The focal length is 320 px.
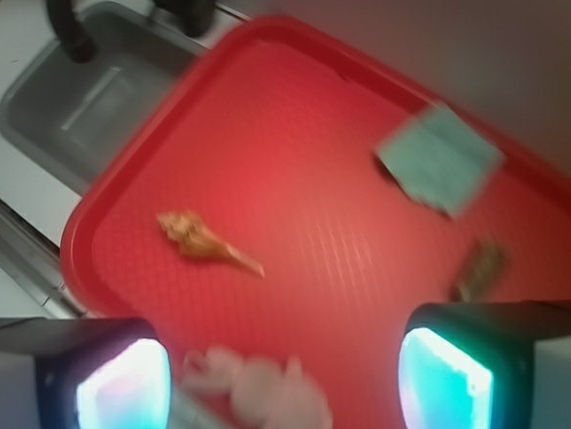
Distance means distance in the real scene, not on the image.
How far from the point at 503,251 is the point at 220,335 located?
22.8 centimetres

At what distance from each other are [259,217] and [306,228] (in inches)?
1.48

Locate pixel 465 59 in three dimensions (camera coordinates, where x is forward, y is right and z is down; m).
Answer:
(0.248, 0.144, -0.123)

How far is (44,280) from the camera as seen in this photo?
0.24m

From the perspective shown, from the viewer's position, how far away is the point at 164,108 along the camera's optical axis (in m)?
0.26

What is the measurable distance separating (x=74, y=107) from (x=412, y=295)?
34.2cm

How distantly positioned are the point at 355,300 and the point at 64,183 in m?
0.27

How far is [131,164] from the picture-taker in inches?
9.97

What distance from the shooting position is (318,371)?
226 mm

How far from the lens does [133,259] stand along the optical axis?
244 mm

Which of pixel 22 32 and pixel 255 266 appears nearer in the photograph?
pixel 255 266

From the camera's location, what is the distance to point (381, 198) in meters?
0.26

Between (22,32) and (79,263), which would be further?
(22,32)

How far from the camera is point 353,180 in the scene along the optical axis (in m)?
0.26

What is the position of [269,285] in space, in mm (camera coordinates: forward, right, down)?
(241, -12, 53)

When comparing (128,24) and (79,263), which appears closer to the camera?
(79,263)

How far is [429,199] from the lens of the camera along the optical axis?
0.843 feet

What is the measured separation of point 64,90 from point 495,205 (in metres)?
0.41

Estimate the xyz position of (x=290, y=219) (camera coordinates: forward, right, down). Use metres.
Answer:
(0.253, 0.004, 0.004)

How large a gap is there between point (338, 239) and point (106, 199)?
18.7 cm

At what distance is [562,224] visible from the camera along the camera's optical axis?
0.26m
